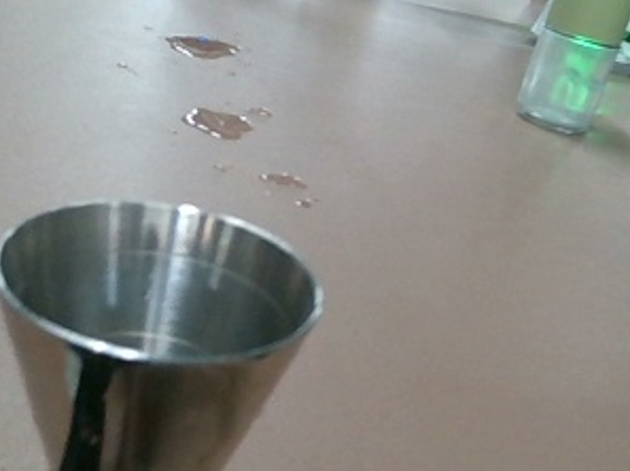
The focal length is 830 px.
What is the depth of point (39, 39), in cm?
64.6
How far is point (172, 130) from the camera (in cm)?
52.8
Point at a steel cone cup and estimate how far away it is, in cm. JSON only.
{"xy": [155, 317], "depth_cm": 13.4}
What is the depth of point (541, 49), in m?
0.756
